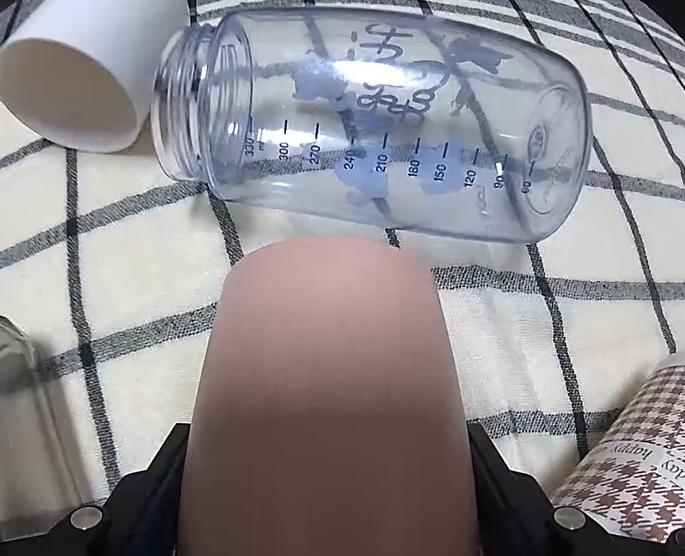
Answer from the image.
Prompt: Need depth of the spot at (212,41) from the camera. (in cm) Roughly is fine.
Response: 11cm

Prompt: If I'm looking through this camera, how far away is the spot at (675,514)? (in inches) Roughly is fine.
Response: 3in

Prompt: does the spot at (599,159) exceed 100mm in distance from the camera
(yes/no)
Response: yes

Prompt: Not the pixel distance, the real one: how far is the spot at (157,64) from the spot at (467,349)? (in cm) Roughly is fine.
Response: 15cm

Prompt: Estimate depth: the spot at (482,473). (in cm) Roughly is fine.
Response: 9cm

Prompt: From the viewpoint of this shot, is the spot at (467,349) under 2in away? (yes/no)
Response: no

